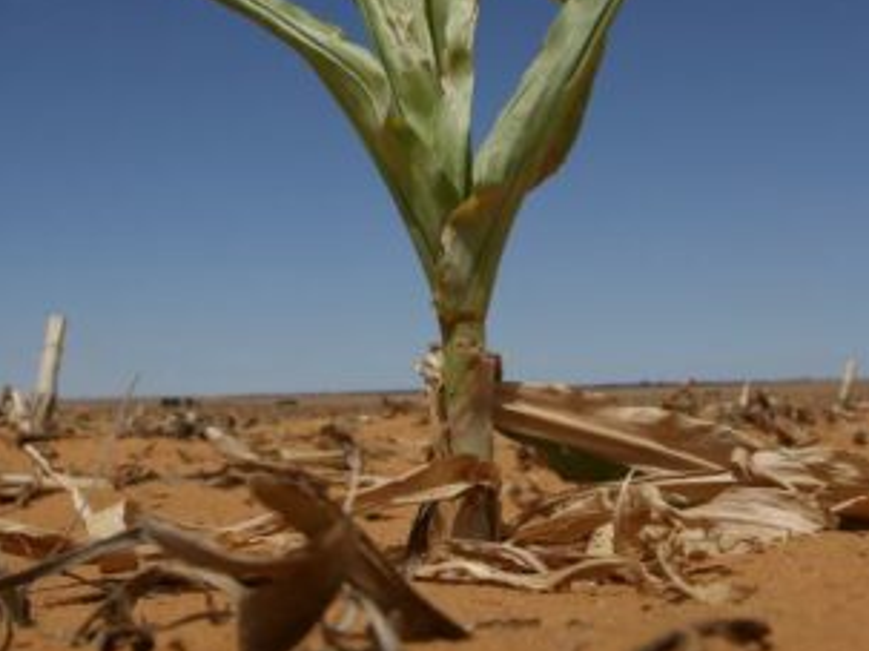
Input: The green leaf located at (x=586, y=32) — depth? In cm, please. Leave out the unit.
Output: 59.5
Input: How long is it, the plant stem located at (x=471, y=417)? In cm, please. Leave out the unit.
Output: 9.2
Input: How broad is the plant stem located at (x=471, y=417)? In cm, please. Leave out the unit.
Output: 2.1
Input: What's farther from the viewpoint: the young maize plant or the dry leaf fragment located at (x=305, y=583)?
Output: young maize plant
